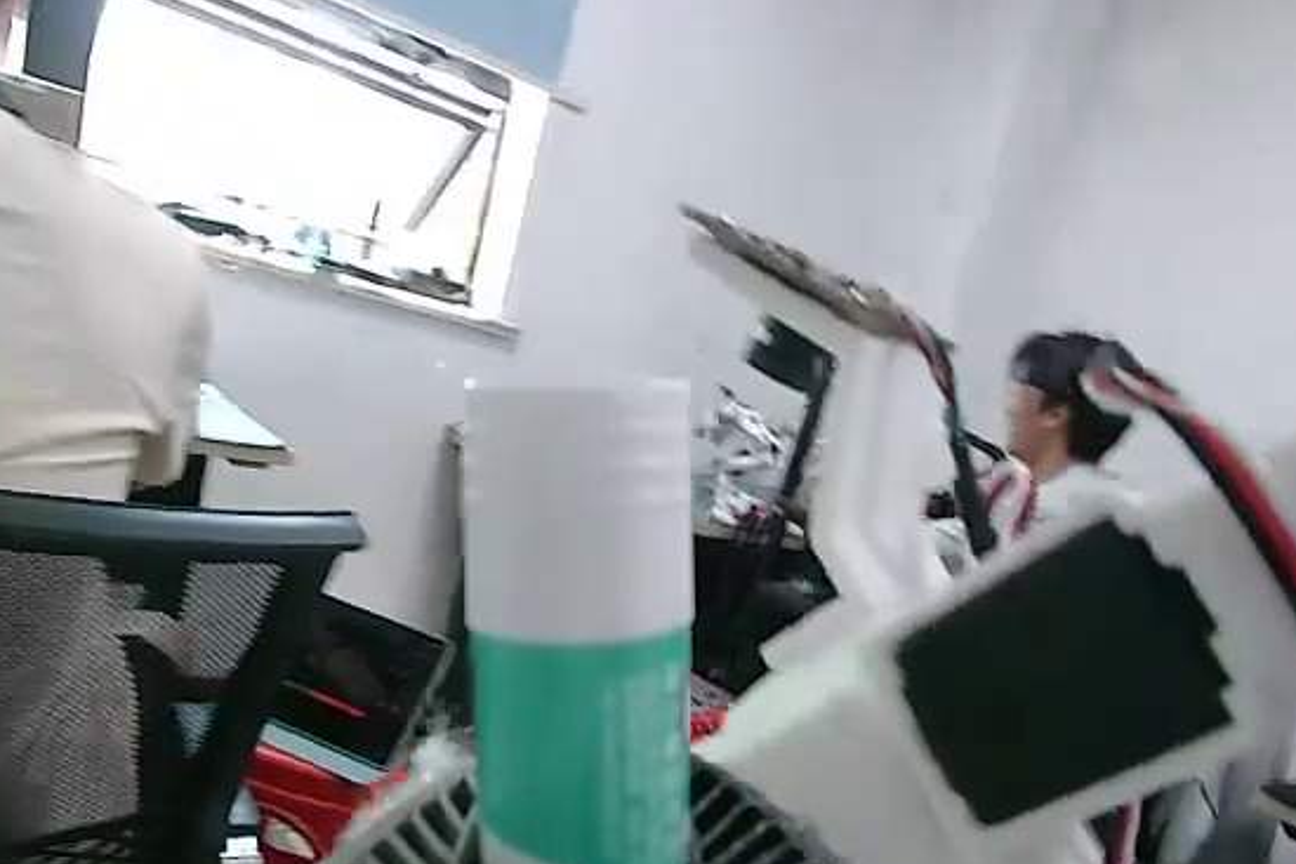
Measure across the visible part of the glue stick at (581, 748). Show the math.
True size: about 2.1 cm
Edges: (477, 748), (686, 748)
Apparent size = 686 - 477 = 209 px
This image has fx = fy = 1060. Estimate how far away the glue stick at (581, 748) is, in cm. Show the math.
Distance from the camera = focal length * true size / apparent size = 1060 * 2.1 / 209 = 10.7 cm
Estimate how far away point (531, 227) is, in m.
2.19
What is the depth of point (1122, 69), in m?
2.38
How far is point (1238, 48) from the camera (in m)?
2.18
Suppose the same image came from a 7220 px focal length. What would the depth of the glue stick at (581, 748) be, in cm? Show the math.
Distance from the camera = focal length * true size / apparent size = 7220 * 2.1 / 209 = 72.5 cm
